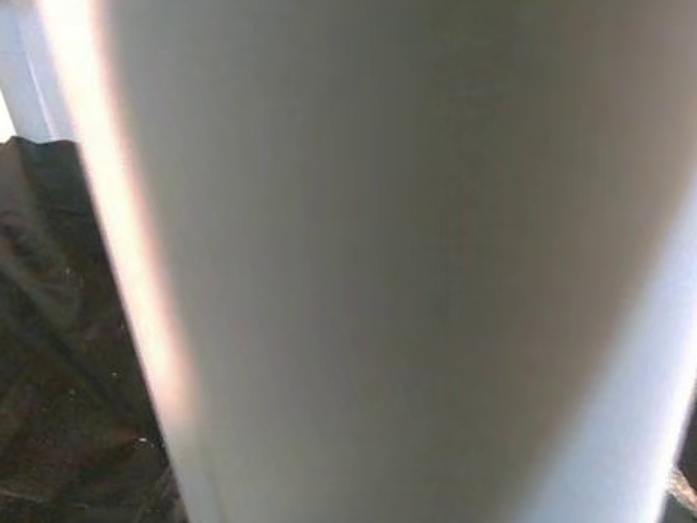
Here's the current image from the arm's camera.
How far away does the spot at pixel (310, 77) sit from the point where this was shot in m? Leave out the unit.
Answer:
0.044
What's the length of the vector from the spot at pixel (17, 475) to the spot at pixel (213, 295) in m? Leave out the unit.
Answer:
0.282
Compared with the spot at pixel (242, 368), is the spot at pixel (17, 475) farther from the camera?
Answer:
Yep.
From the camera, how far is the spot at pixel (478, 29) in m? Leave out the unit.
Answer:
0.043
